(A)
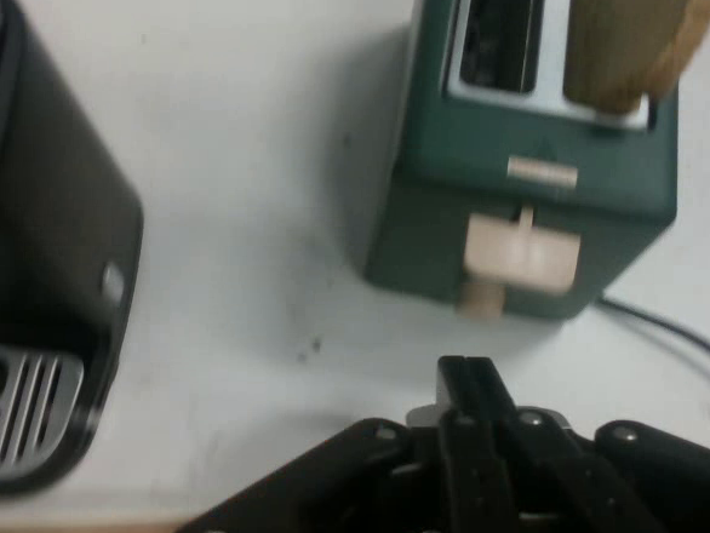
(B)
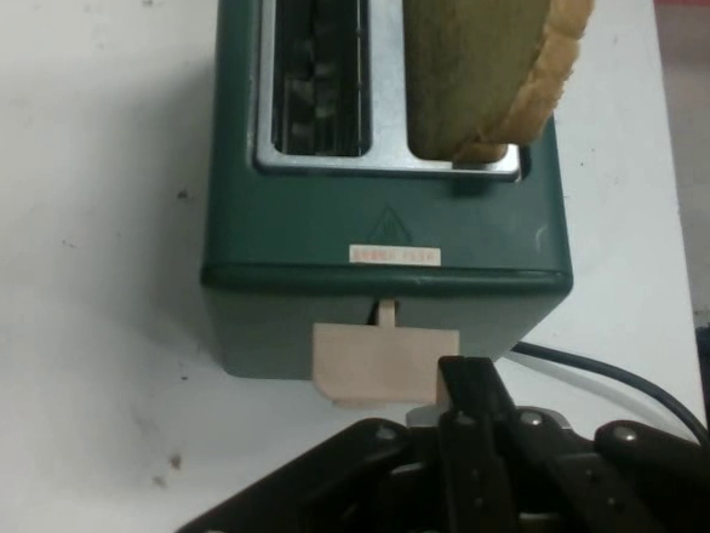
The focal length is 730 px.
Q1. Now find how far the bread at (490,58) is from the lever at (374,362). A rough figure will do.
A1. Best guess: 10 centimetres.

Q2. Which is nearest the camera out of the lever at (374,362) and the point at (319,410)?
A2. the lever at (374,362)

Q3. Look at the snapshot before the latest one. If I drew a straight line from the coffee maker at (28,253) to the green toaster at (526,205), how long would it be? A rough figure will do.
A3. I'd say 22 centimetres.

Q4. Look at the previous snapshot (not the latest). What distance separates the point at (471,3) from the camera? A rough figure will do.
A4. 35 centimetres or so.

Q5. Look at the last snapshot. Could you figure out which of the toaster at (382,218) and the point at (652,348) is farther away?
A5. Looks like the point at (652,348).

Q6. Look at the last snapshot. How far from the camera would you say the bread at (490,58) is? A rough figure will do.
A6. Around 23 centimetres.

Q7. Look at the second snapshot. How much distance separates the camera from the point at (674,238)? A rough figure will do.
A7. Close to 42 centimetres.

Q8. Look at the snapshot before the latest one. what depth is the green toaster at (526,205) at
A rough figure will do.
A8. About 32 centimetres.

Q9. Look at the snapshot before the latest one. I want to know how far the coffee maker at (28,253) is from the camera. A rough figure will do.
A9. 31 centimetres, roughly.

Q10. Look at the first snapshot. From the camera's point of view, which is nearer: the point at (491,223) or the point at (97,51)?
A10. The point at (491,223) is nearer the lens.

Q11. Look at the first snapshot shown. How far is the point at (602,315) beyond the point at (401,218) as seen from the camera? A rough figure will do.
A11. 9 centimetres behind.

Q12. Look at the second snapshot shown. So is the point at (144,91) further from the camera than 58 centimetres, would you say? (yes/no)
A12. no

